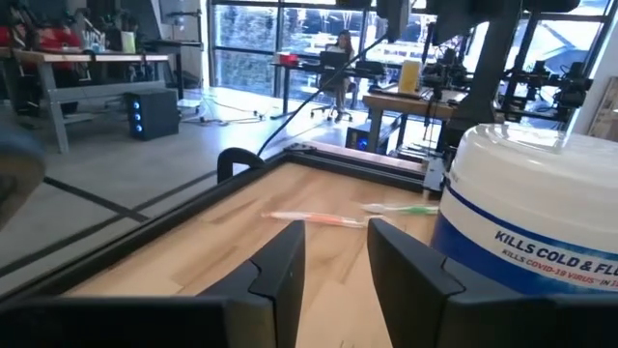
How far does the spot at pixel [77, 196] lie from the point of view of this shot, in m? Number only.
2.197
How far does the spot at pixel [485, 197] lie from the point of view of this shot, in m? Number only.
0.149
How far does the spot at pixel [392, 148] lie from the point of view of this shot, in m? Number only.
2.818
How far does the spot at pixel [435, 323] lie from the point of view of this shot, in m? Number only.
0.062
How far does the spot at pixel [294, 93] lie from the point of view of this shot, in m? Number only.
4.764
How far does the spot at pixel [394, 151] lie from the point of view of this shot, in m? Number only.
2.724
